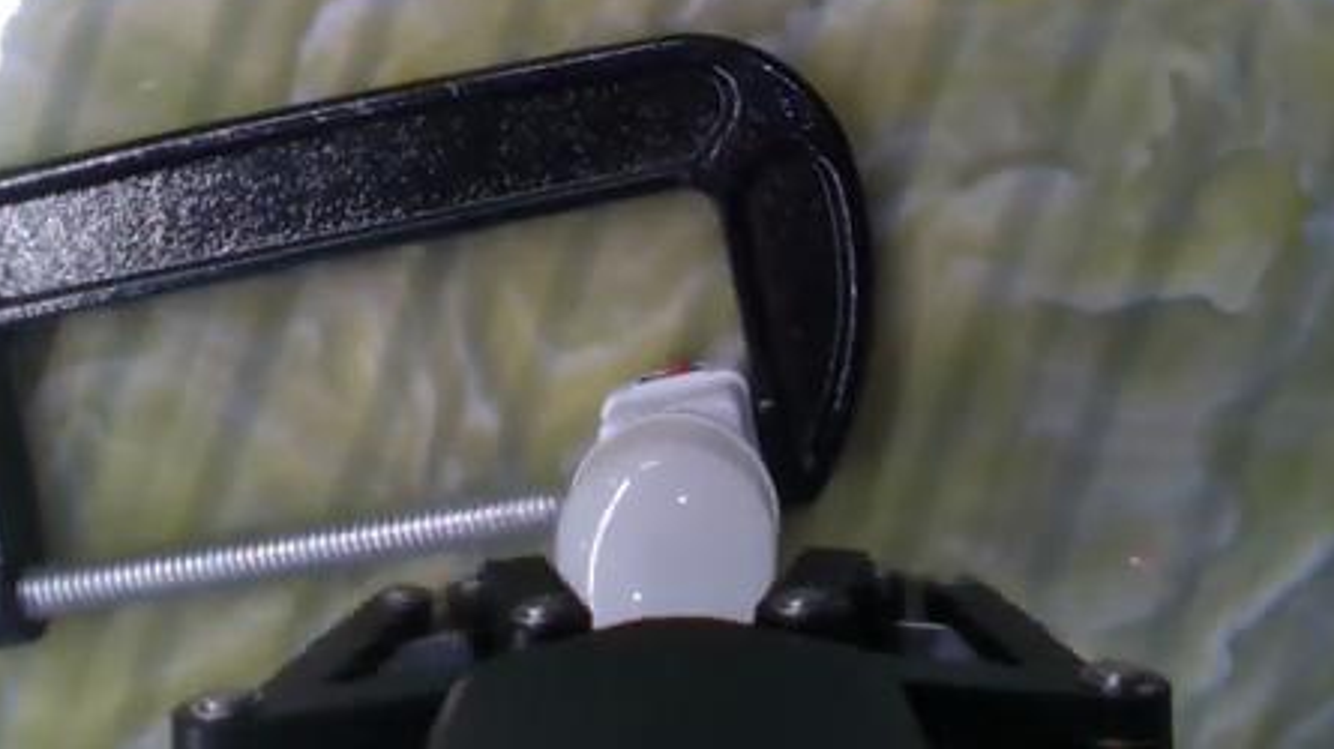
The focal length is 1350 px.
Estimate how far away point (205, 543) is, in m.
0.408
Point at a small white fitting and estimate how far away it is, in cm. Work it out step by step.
Location: (667, 525)
Edges: (568, 501), (775, 493)
Apparent size = √((775 − 568)² + (501 − 493)²) = 207 px
Physical size ≈ 4.9 cm
Distance from the camera = focal length × physical size / apparent size = 1350 × 4.9 / 207 = 32.0 cm
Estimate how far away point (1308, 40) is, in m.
0.392
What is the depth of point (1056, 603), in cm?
39.9
